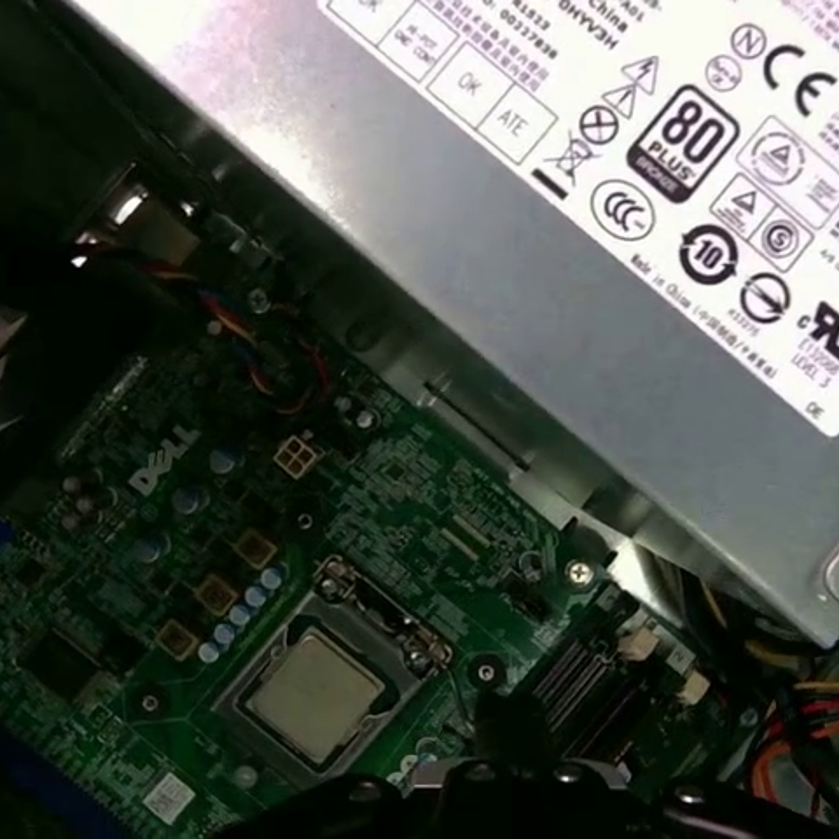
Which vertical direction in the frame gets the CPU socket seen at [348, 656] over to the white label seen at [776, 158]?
up

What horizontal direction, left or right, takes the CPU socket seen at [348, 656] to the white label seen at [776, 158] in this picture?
right

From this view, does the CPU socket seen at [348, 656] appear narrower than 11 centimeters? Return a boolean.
True

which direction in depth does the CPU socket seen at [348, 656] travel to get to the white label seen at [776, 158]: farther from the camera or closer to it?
closer

